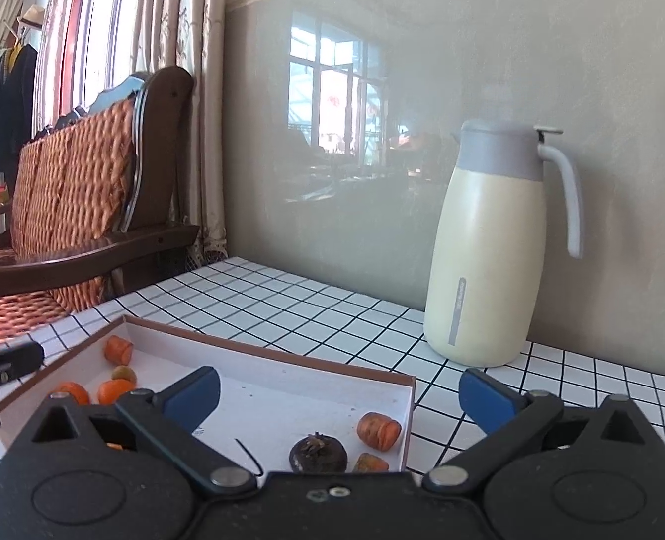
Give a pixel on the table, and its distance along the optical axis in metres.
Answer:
[598,393], 0.329 metres

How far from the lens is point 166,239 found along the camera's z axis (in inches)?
26.38

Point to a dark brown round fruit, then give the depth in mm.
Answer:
(318, 454), 244 mm

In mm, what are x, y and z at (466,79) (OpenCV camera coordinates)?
(186, -269, 447)

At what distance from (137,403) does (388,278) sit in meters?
0.539

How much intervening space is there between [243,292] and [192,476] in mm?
539

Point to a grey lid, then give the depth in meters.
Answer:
[499, 150], 0.334 meters

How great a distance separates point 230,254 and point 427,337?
1.688ft

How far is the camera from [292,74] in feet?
1.990

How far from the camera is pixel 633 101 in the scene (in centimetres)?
31.9

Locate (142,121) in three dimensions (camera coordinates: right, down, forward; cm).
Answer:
(-36.7, -29.0, 60.7)

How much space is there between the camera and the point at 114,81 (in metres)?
1.210

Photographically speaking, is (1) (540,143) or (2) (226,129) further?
(2) (226,129)

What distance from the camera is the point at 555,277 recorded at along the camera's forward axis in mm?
443

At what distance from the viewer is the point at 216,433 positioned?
0.287 metres

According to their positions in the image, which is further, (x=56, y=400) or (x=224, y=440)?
(x=224, y=440)

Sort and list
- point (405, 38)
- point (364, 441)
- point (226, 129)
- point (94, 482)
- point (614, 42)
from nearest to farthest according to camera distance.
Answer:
point (94, 482) → point (364, 441) → point (614, 42) → point (405, 38) → point (226, 129)

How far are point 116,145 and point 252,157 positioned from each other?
303mm

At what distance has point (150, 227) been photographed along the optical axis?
0.668 m

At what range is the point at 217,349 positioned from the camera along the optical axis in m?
0.355
